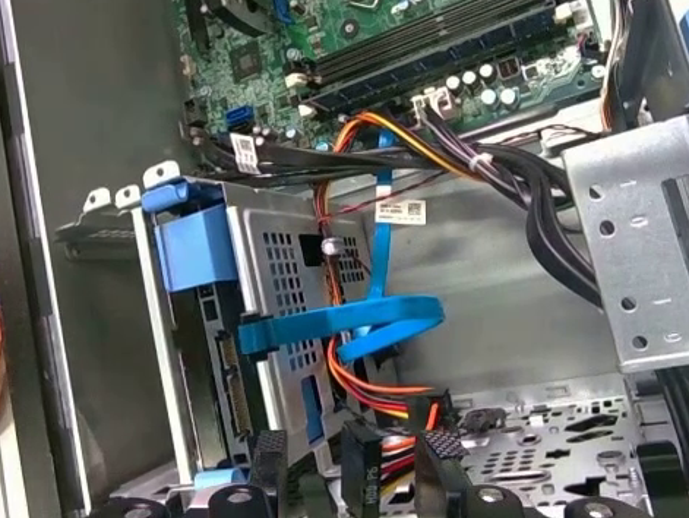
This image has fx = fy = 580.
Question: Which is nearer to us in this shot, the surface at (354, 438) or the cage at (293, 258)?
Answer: the surface at (354, 438)

